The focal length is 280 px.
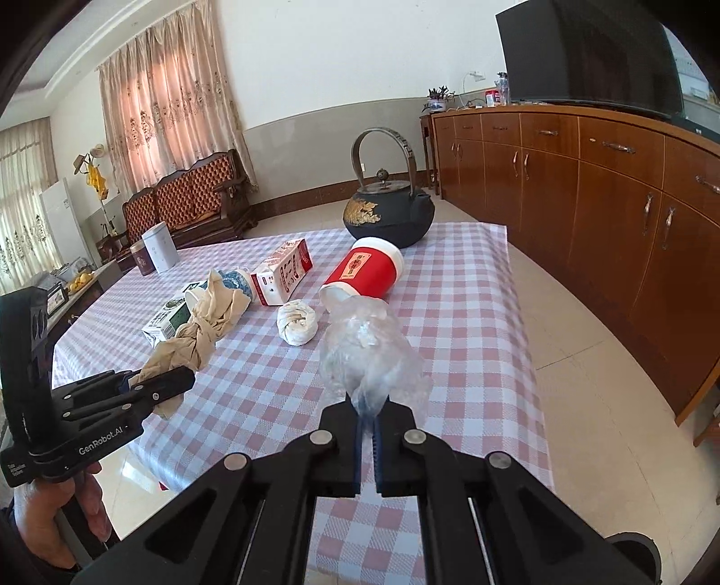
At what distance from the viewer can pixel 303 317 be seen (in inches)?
11.04

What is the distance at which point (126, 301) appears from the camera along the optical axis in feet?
1.711

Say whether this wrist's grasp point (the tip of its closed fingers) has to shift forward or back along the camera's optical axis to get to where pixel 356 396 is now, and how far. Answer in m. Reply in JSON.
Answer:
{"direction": "back", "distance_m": 0.023}

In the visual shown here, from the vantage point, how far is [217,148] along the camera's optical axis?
6.973 ft

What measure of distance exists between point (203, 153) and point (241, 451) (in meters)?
3.003

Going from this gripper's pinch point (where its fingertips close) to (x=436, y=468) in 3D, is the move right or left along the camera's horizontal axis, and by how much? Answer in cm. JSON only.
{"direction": "right", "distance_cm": 1.9}

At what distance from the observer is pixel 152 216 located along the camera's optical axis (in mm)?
2214

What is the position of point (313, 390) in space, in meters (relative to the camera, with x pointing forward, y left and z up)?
(0.228, 0.043, -0.069)

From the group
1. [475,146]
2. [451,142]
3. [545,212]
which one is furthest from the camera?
[451,142]

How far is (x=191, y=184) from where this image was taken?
2159mm

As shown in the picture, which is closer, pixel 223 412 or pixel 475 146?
pixel 223 412

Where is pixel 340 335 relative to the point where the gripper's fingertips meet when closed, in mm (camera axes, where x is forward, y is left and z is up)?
(0, 12, 25)

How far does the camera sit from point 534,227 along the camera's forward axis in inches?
42.78

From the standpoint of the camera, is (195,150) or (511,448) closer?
(511,448)

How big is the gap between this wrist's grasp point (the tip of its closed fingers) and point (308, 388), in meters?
0.118

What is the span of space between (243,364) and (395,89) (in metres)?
2.820

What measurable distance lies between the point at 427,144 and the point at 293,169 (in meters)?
1.326

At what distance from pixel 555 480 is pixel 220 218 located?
2.461 m

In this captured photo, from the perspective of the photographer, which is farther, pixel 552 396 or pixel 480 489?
pixel 552 396

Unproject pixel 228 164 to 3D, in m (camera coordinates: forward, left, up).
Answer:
(2.136, 1.278, 1.387)

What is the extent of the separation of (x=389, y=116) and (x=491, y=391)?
2767mm

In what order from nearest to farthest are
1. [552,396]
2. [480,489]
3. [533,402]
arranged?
1. [480,489]
2. [533,402]
3. [552,396]

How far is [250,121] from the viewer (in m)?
2.070

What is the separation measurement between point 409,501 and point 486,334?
0.542ft

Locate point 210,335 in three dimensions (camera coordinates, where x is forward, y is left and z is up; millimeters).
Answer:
(205, 127, -21)

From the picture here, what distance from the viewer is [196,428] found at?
206 mm

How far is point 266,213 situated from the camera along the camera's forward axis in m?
2.631
